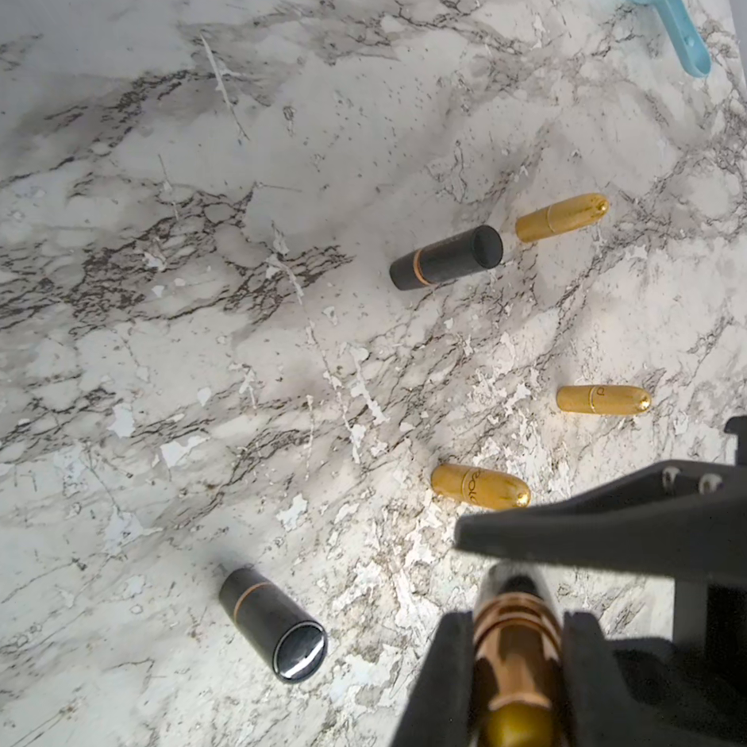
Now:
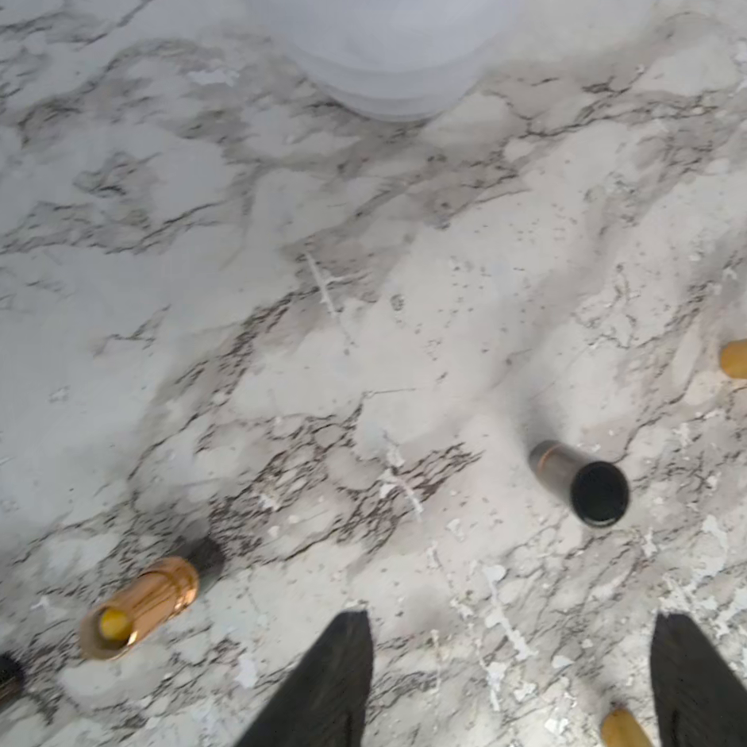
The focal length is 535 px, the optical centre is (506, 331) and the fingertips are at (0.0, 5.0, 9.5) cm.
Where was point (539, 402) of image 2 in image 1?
[399, 227]
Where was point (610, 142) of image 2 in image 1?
[455, 48]
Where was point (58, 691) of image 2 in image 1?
out of view
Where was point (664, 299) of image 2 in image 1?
[485, 175]
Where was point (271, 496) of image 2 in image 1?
[156, 256]
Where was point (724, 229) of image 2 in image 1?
[522, 139]
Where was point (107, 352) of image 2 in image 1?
out of view
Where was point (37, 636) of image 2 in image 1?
out of view
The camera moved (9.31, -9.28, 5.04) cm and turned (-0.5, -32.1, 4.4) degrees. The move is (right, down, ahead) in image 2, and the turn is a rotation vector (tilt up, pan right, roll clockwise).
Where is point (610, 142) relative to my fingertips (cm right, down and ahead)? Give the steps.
In image 1: (455, 48)
Lens distortion: small
Without the rotation = (455, 48) rotated by (0.5, 32.1, -4.4) degrees = (749, 6)
Disparity in x = 749 - 610 = 139 px
Pixels from centre = 749 - 506 = 243 px
Depth = (focal length · move right - pixels from centre · move ahead) / disparity = (535 · 9.31 - 243 · 5.04) / 139 = (4980.85 - 1224.72) / 139 = 3756.13 / 139 = 27.0 cm
Right of the camera ≈ 5.3 cm
Down from the camera ≈ -9.0 cm
Offset = (right, down, depth) - fingertips = (5.3, -9.0, 27.0) - (0.0, 5.0, 9.5) = (5.3, -14.0, 17.5) cm
Would closing now pinch that exact spot? no
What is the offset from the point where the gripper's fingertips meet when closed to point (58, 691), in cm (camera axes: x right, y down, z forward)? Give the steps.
In image 1: out of view, so can't triangulate
Depth by eye ≈ 21.2 cm
Right of the camera ≈ -17.9 cm
Down from the camera ≈ 13.4 cm
Offset = (right, down, depth) - fingertips = (-17.9, 13.4, 21.2) - (0.0, 5.0, 9.5) = (-17.9, 8.4, 11.7) cm
Would closing now pinch that exact spot? no
